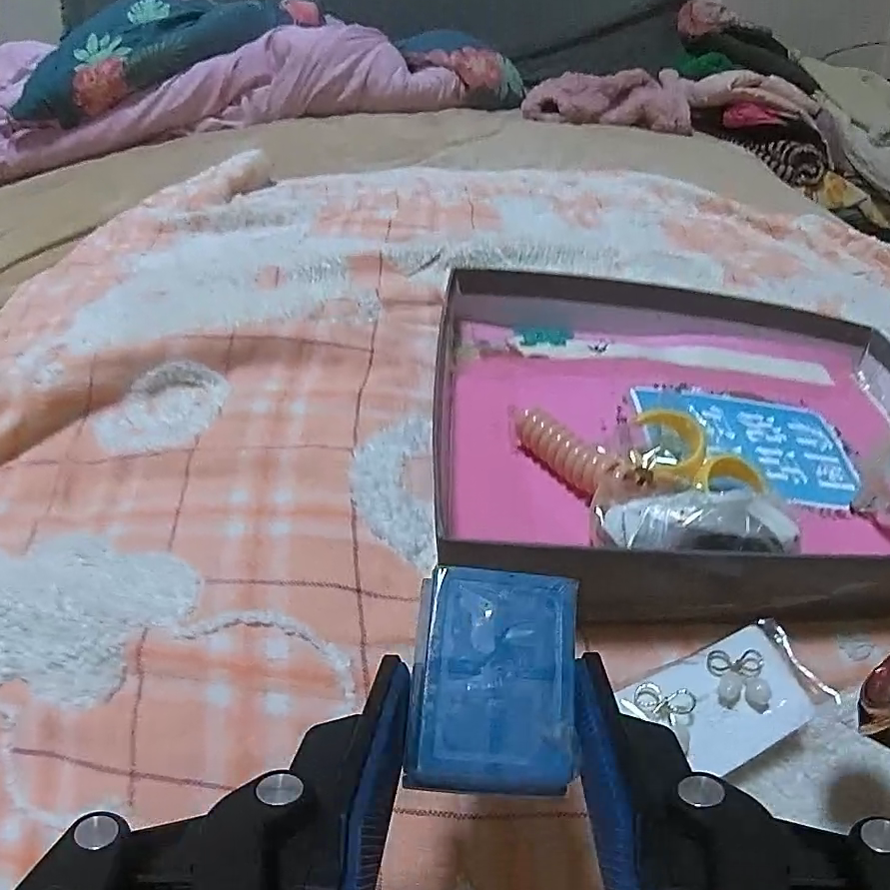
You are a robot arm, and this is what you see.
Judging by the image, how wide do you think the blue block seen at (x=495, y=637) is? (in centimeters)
Somewhere near 3 cm.

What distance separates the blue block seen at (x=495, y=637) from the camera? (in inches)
Roughly 4 in from the viewpoint.

